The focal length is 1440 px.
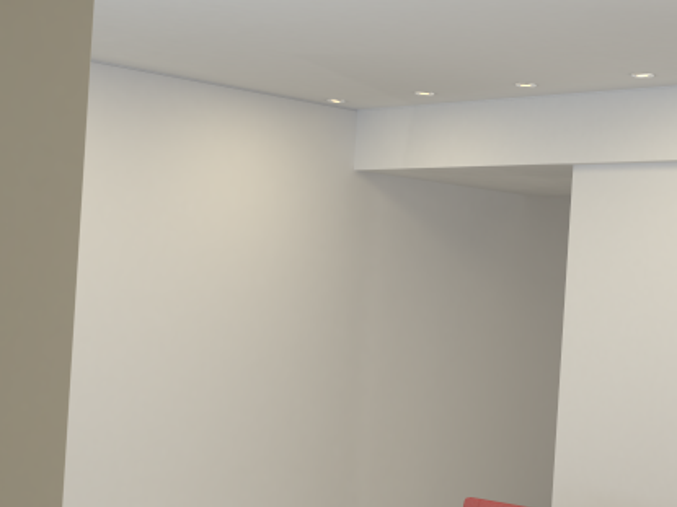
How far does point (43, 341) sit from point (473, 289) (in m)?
9.23

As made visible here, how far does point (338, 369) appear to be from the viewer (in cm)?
1026

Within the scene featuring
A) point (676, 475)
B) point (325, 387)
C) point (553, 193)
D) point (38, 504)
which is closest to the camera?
point (38, 504)

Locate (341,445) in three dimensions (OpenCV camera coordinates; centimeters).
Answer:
(3, 138, 1029)

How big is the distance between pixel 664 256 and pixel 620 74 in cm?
112

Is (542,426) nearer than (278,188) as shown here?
No

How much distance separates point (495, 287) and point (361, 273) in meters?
1.44

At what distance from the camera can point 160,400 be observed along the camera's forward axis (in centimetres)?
925

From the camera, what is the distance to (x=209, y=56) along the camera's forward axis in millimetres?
8422

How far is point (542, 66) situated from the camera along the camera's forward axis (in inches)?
313

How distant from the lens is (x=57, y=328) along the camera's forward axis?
2076 mm

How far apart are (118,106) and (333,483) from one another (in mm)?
3121

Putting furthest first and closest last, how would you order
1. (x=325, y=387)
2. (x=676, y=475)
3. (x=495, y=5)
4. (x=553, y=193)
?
(x=553, y=193), (x=325, y=387), (x=676, y=475), (x=495, y=5)

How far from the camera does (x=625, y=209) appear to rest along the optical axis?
861cm

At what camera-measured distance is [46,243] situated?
2063 millimetres

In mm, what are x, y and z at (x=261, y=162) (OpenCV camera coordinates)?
(-511, -611, 9757)

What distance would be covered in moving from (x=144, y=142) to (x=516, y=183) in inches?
113

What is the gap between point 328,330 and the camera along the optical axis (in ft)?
33.4

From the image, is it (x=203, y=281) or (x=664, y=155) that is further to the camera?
(x=203, y=281)

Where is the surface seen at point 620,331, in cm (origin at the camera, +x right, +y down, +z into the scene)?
(169, 47, 856)

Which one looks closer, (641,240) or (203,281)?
(641,240)

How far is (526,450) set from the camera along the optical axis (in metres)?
11.6

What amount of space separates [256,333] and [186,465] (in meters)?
1.01
